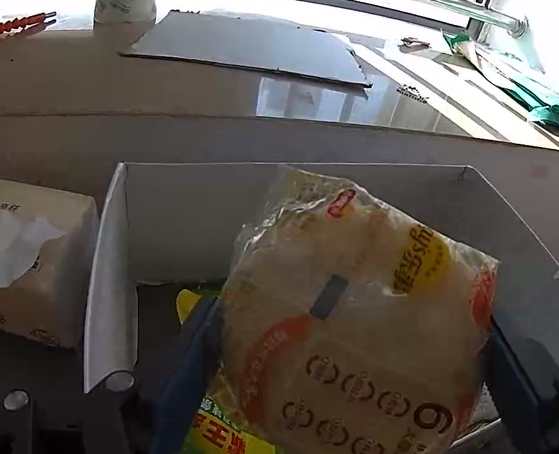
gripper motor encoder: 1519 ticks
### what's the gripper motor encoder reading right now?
the gripper motor encoder reads 1519 ticks.

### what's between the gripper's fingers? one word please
package

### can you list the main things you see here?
open box, snack packages, brown carton, flat sheet, green wrapper

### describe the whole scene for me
a gripper is holding a clear plastic package with tan contents over an open white box, and a yellow and green packet sits inside the box. a brown carton is off to the left, and a flat grey sheet lies on the surface behind. bright light comes in from the top right, where there's also something green and crinkled.

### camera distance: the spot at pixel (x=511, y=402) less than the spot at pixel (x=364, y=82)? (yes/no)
yes

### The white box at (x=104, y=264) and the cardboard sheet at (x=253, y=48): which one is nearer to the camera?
the white box

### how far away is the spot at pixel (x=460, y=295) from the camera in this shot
roughly 94 mm

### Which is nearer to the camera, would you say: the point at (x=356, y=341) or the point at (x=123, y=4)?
the point at (x=356, y=341)

